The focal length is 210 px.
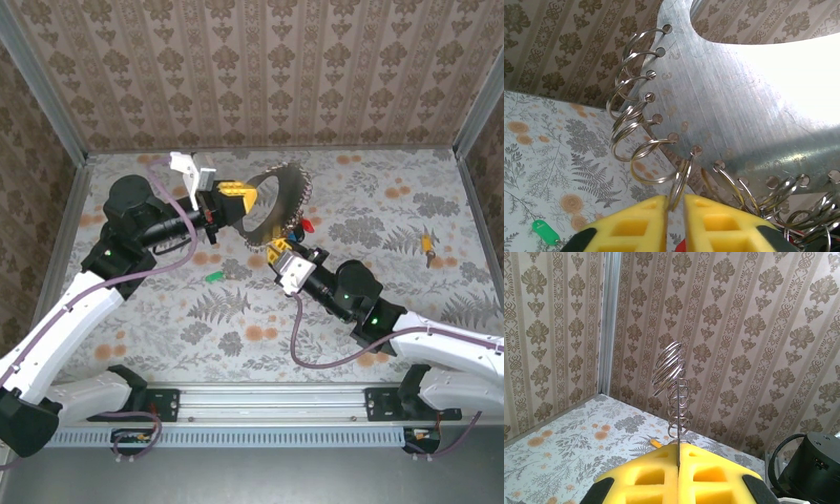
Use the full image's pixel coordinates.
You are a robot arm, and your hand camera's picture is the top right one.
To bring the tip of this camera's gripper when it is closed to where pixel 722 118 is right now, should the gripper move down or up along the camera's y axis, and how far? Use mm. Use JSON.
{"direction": "up", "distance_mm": 38}

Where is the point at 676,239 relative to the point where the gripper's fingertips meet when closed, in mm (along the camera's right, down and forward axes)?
(5, 217, 358)

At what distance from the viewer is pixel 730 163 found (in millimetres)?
75

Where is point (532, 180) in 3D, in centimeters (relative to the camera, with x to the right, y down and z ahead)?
(-25.3, 9.8, 36.4)

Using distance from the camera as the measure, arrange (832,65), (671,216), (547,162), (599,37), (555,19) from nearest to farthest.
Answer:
(832,65)
(547,162)
(671,216)
(555,19)
(599,37)

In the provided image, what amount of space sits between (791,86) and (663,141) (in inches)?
1.97

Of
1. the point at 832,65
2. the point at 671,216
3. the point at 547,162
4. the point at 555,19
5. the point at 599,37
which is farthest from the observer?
the point at 599,37

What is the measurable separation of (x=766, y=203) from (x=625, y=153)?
1.826 feet

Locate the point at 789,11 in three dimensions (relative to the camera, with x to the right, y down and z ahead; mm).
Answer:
(333, -328, 580)

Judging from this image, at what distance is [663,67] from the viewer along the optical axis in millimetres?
80

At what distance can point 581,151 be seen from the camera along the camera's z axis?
1.638ft

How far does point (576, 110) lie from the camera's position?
0.634m

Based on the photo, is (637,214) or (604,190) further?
(604,190)

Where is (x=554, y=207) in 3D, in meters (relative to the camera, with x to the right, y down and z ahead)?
(-0.204, 0.140, 0.347)

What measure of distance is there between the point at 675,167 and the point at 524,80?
542 millimetres

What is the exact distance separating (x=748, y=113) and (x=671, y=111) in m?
0.028

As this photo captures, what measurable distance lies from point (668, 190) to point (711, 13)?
0.623m

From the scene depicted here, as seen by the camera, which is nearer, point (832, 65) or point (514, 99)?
point (832, 65)

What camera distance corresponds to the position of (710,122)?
7.6 centimetres

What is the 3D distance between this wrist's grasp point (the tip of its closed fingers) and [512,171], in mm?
387

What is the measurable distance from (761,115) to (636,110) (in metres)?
0.047

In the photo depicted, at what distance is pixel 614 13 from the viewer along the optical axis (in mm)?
629

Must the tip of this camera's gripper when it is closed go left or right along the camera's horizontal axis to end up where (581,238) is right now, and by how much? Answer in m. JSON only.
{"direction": "left", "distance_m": 0.028}

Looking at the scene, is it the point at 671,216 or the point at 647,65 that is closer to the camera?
the point at 647,65

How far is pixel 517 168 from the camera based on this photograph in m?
0.365

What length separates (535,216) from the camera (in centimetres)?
31.9

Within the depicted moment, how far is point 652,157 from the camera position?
2.222 feet
